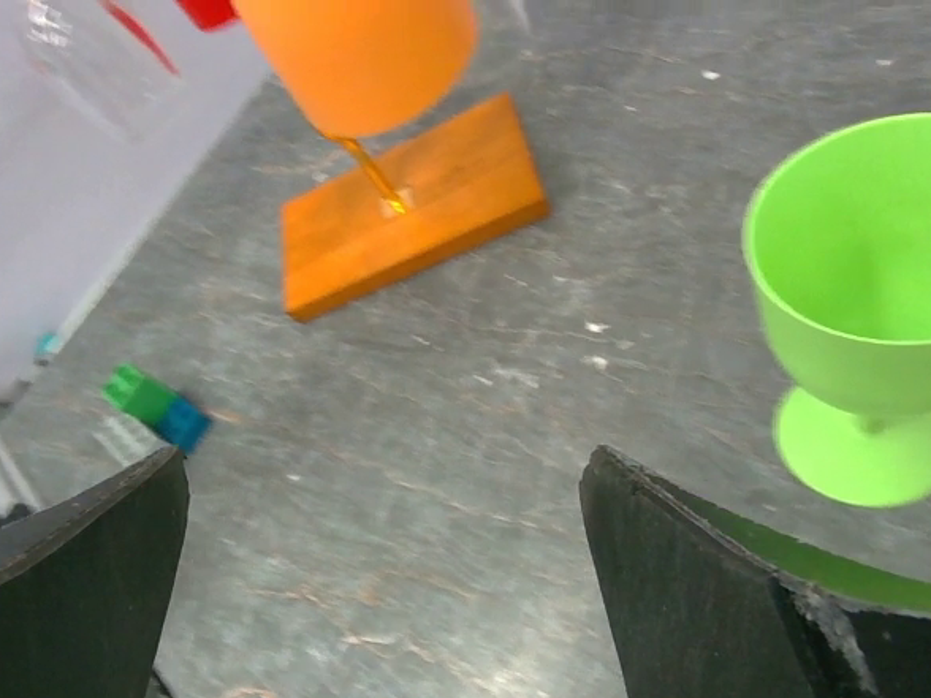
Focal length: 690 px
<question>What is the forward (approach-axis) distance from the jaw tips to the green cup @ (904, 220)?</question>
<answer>Around 11.8 cm forward.</answer>
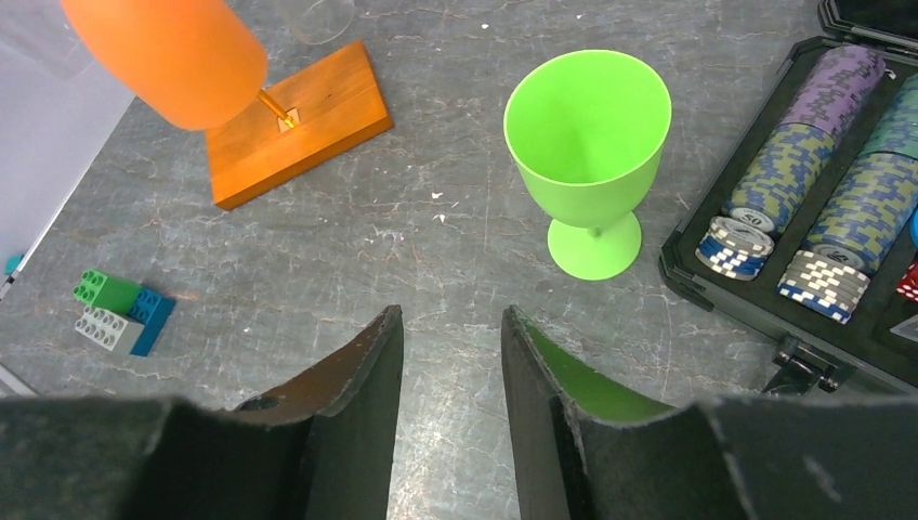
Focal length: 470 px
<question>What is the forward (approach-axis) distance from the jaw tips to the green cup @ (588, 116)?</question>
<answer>Around 17.4 cm forward.</answer>
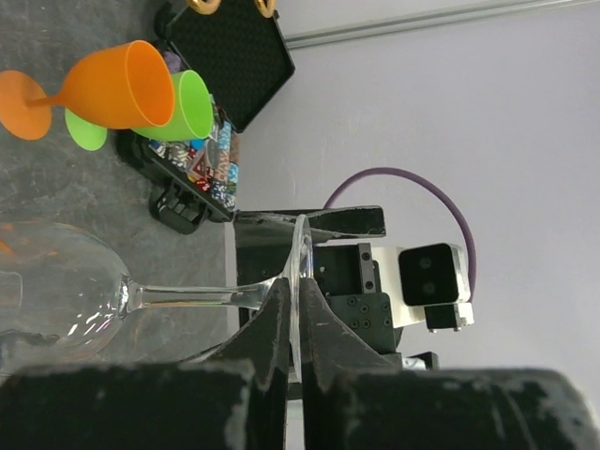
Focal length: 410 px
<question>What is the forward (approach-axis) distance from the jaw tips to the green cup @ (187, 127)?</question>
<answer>Around 31.2 cm forward.</answer>
